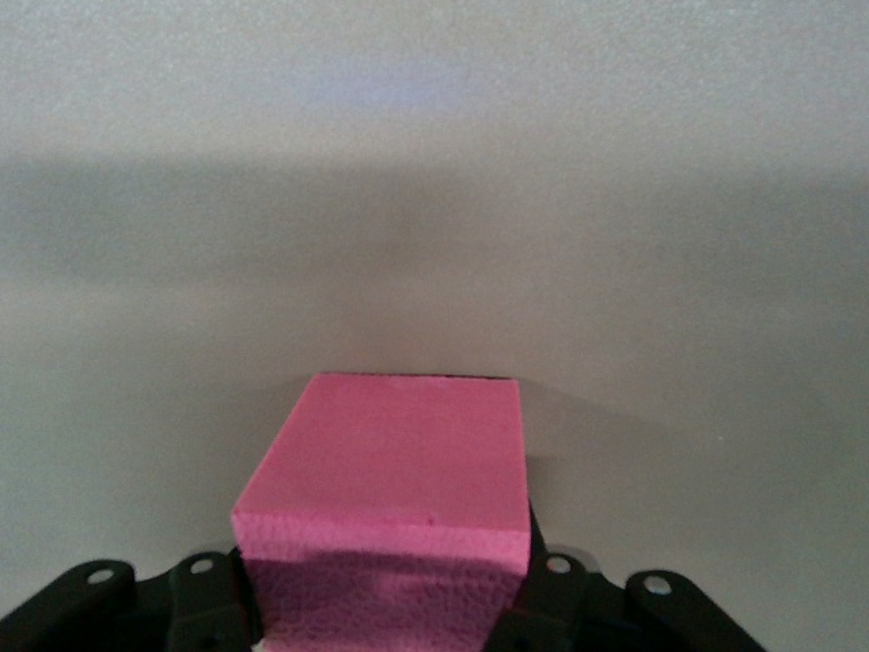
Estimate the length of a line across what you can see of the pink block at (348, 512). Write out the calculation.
True span ≈ 5.9 cm
Edge pixels: (234, 512), (527, 512)
Span in pixels = 527 - 234 = 293 px
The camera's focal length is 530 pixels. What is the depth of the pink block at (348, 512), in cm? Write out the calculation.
Depth = focal length · true span / span in pixels = 530 · 5.9 / 293 = 10.7 cm
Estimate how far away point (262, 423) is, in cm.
16.4
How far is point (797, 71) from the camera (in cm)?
11.7
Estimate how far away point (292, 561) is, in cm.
10.9
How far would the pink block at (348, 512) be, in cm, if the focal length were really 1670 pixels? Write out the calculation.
Depth = focal length · true span / span in pixels = 1670 · 5.9 / 293 = 33.6 cm
